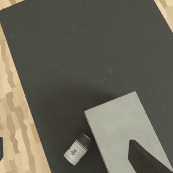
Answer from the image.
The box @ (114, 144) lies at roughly 29cm from the camera.
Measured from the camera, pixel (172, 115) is 36cm away.
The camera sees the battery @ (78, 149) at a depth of 32cm.
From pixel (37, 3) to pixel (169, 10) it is 27cm.
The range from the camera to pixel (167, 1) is 42cm.
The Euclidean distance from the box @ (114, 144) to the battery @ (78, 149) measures 7cm.
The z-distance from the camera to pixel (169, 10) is 41cm.
